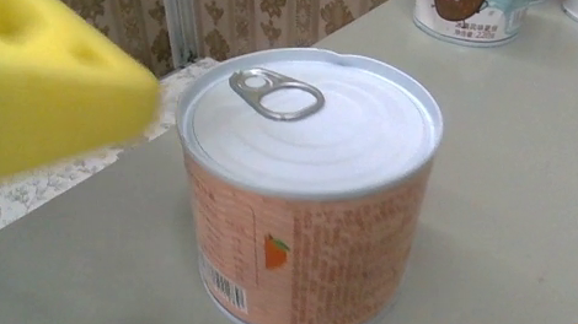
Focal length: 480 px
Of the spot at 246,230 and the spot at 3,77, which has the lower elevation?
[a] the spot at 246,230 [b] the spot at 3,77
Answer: a
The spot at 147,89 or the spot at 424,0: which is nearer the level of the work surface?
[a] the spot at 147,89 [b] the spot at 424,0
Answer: b
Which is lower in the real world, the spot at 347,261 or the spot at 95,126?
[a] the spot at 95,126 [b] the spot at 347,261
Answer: b
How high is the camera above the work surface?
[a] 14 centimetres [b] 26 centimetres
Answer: a
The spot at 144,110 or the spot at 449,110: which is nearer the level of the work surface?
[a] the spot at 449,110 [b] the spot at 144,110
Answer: a
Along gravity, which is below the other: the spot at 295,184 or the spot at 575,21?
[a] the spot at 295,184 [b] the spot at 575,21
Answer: b
